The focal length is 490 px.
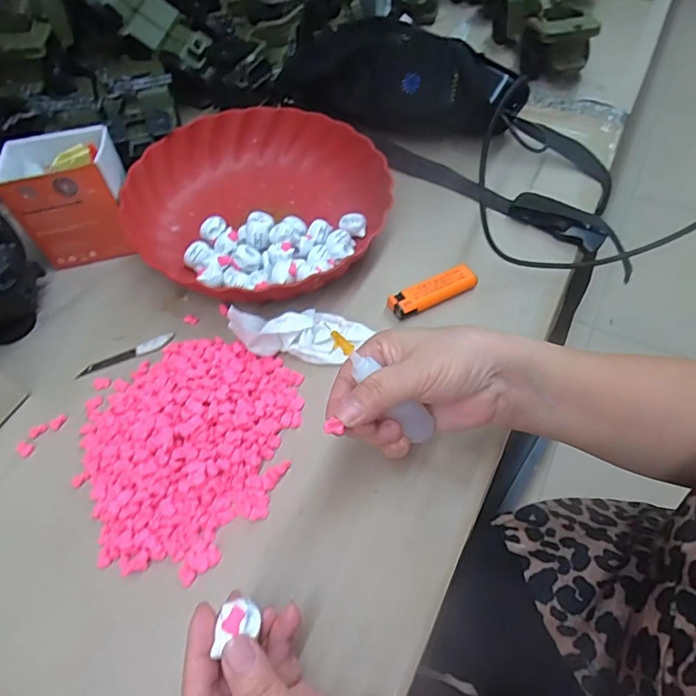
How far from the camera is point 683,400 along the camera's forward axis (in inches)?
12.46

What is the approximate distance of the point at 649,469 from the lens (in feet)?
1.108

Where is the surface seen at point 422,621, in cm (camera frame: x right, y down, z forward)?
(4.6, 16.9, 30.0)

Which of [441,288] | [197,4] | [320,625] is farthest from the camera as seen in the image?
[197,4]

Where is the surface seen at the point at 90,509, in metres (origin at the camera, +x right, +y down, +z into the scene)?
(-0.178, 0.112, 0.334)

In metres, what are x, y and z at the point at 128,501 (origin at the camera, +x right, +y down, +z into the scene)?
(-0.145, 0.101, 0.319)

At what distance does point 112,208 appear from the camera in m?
0.441

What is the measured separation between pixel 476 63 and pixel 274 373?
0.398m

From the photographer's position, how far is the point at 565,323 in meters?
0.487

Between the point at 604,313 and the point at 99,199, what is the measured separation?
1289 mm

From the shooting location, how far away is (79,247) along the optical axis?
463mm

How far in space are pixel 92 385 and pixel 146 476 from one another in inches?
4.65

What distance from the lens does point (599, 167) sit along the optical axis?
521mm

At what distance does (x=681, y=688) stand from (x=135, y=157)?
0.573 m

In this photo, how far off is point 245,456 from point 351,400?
0.111 metres

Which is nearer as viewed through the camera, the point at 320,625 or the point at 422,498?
the point at 320,625

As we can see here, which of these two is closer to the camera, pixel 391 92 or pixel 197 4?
pixel 391 92

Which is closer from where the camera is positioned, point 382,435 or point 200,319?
point 382,435

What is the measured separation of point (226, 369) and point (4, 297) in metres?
0.196

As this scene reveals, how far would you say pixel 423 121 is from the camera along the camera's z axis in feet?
1.776

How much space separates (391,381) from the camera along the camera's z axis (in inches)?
10.66

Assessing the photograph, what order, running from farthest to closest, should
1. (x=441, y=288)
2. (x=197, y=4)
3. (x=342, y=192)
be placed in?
(x=197, y=4), (x=342, y=192), (x=441, y=288)

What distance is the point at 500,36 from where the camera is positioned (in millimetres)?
724
